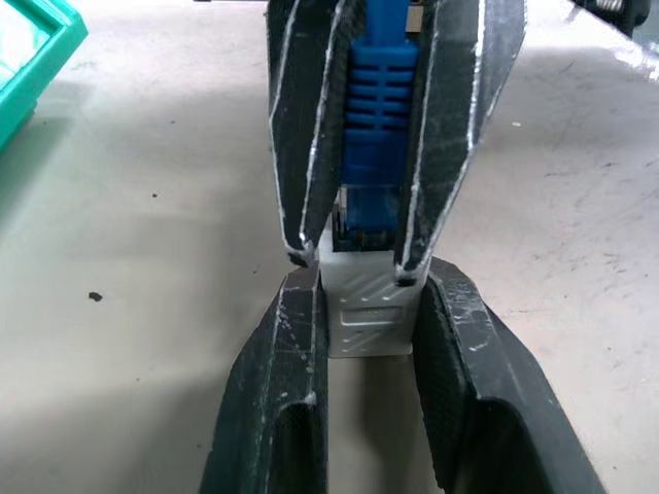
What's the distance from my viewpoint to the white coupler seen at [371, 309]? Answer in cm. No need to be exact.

I'd say 8 centimetres.

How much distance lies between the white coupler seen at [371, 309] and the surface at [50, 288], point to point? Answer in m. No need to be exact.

I get 0.08 metres.

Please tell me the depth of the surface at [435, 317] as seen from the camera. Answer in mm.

About 72 millimetres.

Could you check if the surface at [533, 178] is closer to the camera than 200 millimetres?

yes

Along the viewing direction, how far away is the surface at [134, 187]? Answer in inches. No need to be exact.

Maybe 5 inches.

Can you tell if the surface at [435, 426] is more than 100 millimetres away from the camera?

no

